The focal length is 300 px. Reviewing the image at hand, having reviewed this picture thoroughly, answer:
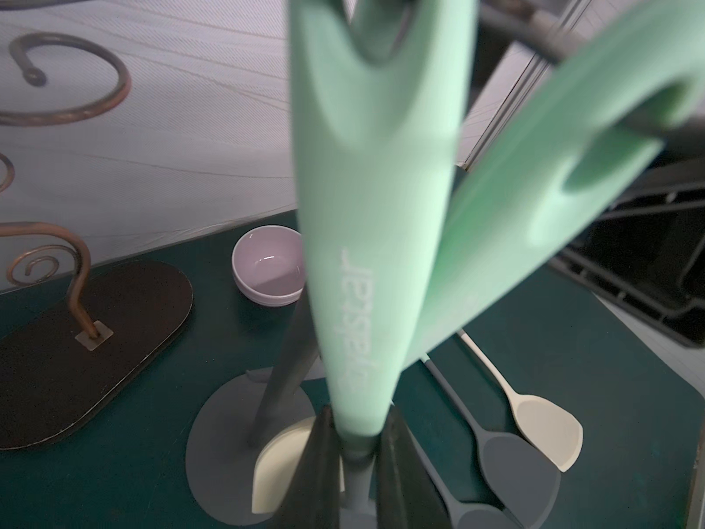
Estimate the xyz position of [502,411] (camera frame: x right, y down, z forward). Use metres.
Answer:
(0.226, 0.207, 0.447)

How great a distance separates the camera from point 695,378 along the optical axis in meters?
0.606

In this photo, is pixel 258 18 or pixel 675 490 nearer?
pixel 258 18

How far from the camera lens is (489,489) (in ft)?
1.254

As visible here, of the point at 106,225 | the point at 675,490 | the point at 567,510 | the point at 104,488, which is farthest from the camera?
the point at 675,490

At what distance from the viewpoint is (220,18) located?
286mm

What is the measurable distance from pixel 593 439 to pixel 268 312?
21.17 inches

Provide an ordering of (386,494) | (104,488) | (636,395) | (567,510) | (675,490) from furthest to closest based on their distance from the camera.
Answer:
(636,395), (675,490), (567,510), (104,488), (386,494)

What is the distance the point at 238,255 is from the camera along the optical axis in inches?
15.70

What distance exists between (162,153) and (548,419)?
0.620 m

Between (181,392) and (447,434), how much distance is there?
34.0cm

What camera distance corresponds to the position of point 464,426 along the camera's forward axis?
418mm

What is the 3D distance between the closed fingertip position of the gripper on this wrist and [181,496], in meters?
0.313

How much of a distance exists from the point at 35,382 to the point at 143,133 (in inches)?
10.07

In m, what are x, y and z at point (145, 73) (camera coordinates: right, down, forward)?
(-0.196, -0.170, 0.281)

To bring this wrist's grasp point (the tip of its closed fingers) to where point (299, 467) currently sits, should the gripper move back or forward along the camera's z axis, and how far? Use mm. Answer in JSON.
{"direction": "back", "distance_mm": 23}

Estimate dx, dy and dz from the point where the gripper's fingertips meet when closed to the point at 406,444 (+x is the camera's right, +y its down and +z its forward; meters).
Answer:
(0.011, -0.004, -0.018)

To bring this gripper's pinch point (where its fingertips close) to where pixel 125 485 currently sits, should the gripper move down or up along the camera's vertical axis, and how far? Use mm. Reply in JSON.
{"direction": "down", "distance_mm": 150}

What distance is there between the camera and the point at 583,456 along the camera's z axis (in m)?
0.444

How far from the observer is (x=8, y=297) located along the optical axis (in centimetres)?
35.3

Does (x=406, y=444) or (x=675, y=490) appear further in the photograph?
(x=675, y=490)

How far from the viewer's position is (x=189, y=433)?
329 millimetres

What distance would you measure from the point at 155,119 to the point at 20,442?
1.011 ft

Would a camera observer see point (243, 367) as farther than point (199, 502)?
Yes

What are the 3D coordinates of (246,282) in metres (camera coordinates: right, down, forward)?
(-0.144, 0.022, 0.413)

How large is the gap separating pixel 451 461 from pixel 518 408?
0.464ft

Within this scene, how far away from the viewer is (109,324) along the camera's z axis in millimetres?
348
